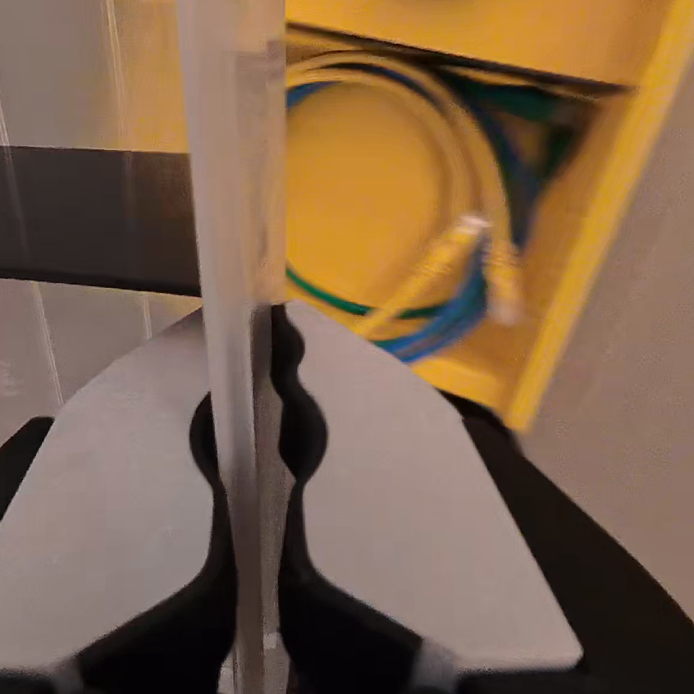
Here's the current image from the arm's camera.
* **depth at the spot at pixel column 321, row 391:** 4.0 in
* **viewer distance to the spot at pixel column 134, row 609:** 2.6 in
* **the spot at pixel column 214, row 172 vs the spot at pixel column 486, row 247 farther:** The spot at pixel column 486, row 247
* **the spot at pixel column 662, row 579 depth:** 15.5 in
* **true distance the spot at pixel column 214, row 172 to the spot at pixel column 662, row 579:** 15.5 in
